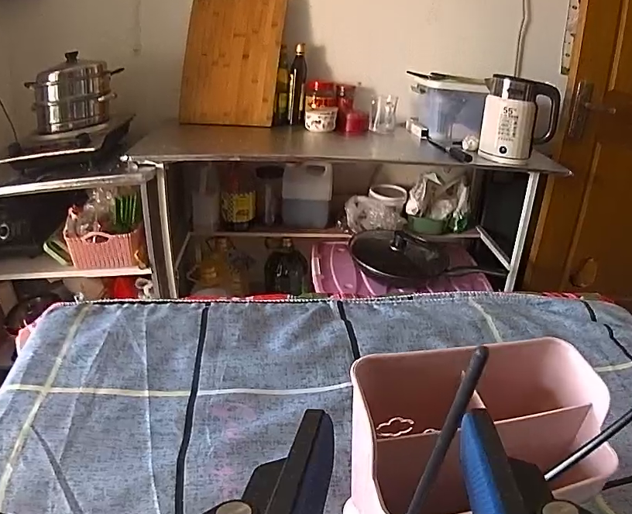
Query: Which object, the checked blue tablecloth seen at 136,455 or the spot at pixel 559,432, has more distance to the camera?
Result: checked blue tablecloth seen at 136,455
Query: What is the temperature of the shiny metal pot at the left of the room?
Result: Cannot be determined from the photo
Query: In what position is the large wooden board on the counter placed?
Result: The board is standing upright, leaning against the wall.
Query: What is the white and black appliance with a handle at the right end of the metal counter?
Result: An electric kettle
